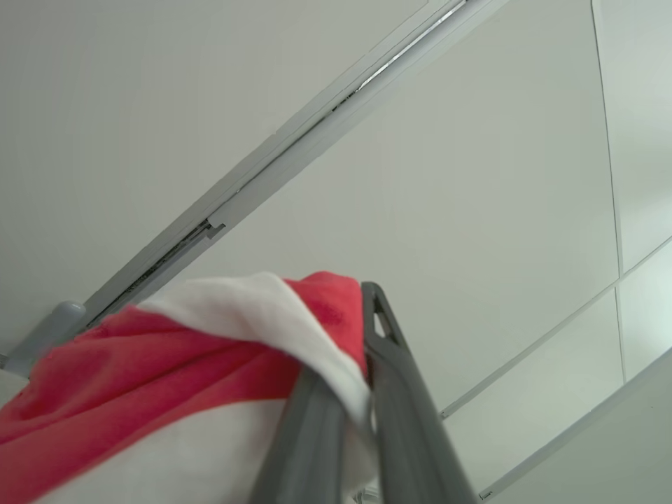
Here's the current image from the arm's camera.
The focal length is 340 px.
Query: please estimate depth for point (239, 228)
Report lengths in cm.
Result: Approximately 58.7 cm.
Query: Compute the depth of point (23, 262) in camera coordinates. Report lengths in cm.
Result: Approximately 52.0 cm.
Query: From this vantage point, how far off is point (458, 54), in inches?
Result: Maybe 20.9 in.
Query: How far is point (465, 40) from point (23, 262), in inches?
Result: The distance is about 29.3 in.
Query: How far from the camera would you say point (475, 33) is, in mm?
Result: 520 mm.
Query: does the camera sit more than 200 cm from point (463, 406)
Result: no
